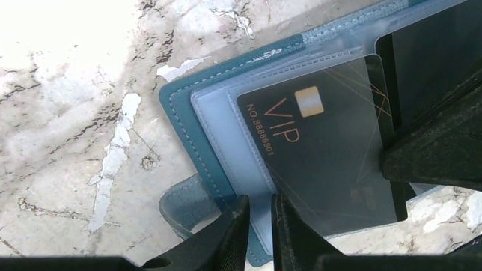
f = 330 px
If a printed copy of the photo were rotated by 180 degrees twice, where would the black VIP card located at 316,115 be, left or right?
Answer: right
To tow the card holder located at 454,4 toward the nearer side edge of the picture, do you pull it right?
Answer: yes
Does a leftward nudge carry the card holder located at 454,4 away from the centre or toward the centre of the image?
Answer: toward the centre
